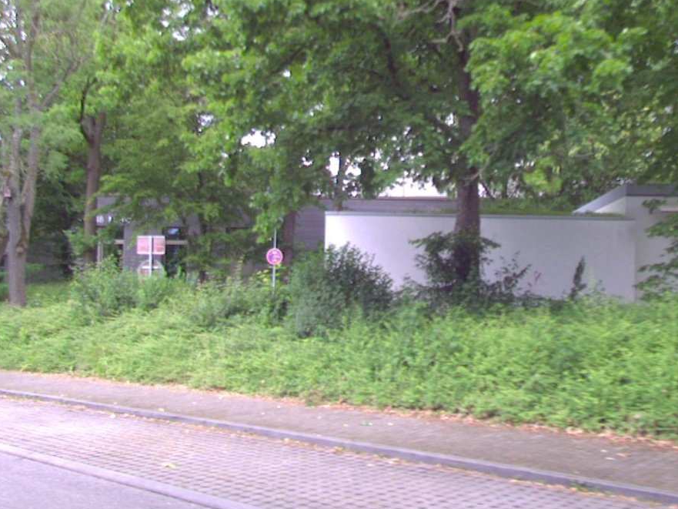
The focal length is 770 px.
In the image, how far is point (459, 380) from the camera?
8.85 metres

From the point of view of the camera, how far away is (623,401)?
766 centimetres

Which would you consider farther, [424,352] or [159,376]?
[159,376]

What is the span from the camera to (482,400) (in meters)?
8.43

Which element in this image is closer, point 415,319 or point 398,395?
point 398,395

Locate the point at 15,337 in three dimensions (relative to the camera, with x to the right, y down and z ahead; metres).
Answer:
(-6.47, 1.63, 15.62)

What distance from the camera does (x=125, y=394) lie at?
10.9 meters

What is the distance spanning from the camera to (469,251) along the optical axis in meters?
14.0

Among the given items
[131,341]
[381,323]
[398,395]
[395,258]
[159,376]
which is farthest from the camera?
[395,258]

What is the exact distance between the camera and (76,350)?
14290mm

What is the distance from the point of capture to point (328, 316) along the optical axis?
11922 millimetres

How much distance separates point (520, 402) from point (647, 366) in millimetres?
1347

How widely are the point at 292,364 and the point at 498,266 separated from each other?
262 inches

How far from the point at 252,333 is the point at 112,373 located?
2.80 m

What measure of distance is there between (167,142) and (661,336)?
929 inches

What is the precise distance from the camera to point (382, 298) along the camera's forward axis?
13301 millimetres

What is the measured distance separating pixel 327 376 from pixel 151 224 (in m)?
25.3

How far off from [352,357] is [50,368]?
21.5 ft

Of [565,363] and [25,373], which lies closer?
[565,363]

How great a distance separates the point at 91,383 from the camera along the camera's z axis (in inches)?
483

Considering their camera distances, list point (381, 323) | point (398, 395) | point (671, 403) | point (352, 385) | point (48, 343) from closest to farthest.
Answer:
point (671, 403) → point (398, 395) → point (352, 385) → point (381, 323) → point (48, 343)

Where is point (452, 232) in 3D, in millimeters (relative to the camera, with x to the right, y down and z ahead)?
(2018, -384, 13534)

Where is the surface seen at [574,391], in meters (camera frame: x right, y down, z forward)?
(2.49, 1.41, 8.00)
